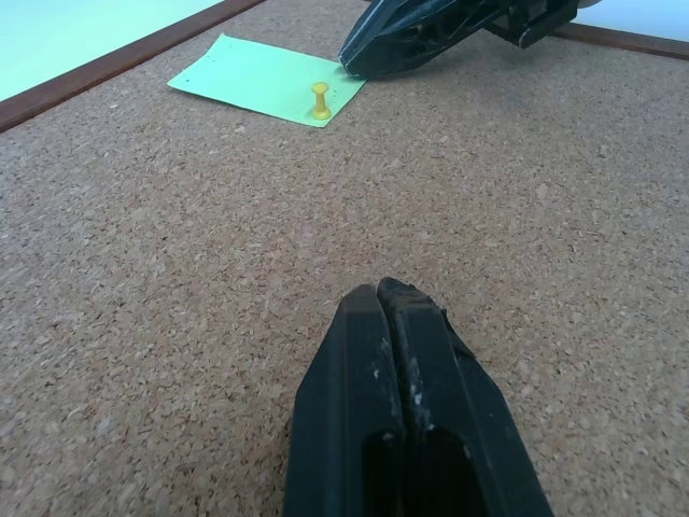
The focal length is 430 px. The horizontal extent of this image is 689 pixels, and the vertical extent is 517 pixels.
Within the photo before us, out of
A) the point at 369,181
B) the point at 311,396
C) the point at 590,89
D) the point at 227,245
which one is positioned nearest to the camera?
the point at 311,396

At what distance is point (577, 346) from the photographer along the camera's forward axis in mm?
101

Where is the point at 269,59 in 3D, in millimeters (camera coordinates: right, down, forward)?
(-37, -99, 203)

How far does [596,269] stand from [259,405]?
0.097 m

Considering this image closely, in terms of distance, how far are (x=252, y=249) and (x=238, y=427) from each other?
51 millimetres

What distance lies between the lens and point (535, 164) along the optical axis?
15.0 cm

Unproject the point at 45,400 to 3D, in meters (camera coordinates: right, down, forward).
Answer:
(-0.065, 0.030, 0.090)

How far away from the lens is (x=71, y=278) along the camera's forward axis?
0.371 ft

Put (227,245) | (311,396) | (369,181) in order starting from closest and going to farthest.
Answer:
(311,396) < (227,245) < (369,181)

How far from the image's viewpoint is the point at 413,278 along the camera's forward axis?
0.115 meters

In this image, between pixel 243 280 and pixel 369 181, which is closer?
pixel 243 280

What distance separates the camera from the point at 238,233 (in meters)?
0.125

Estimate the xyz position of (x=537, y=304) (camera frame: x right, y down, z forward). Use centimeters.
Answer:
(5.0, 1.1, 10.9)

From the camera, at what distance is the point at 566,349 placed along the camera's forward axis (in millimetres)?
101

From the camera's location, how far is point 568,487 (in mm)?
81

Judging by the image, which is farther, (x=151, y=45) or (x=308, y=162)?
(x=151, y=45)

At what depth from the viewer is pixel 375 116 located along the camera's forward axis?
0.558 ft

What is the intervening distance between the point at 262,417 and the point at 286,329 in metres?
0.022

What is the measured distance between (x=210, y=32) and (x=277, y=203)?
0.154 metres

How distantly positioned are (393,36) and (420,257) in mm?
109

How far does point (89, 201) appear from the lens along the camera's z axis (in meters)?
0.134

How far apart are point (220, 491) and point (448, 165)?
0.395ft

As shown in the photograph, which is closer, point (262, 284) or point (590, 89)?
point (262, 284)
